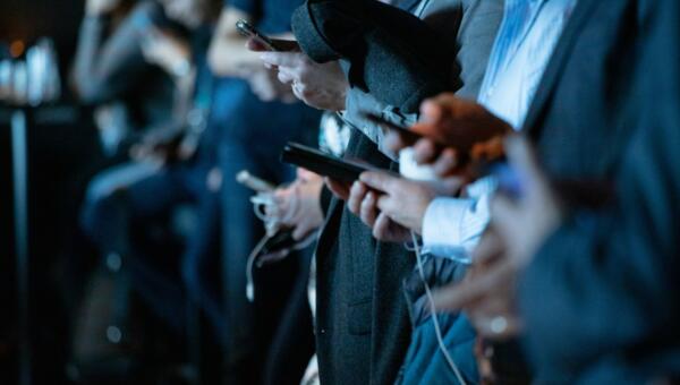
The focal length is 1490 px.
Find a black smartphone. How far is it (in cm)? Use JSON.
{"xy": [323, 162], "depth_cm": 191.5}
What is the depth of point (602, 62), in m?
1.627
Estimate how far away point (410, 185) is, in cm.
186.4
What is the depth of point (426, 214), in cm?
183.7
